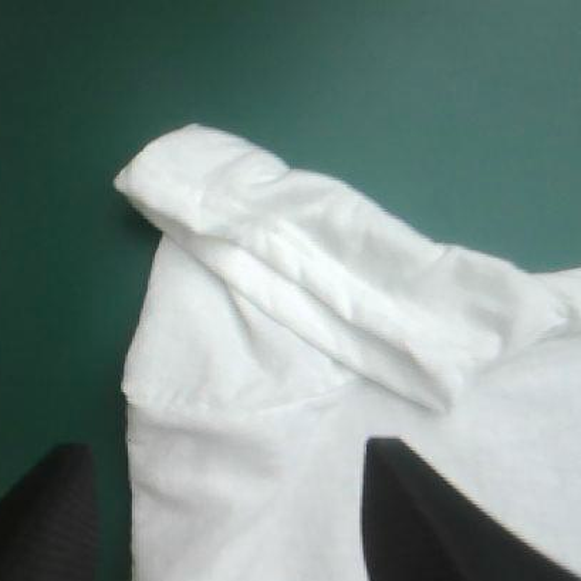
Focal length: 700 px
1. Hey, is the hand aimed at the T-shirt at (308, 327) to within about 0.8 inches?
No.
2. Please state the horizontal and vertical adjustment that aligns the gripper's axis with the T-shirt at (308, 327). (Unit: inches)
1.3 inches to the right, then 1.4 inches down.
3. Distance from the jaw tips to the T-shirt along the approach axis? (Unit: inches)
About 6.2 inches.
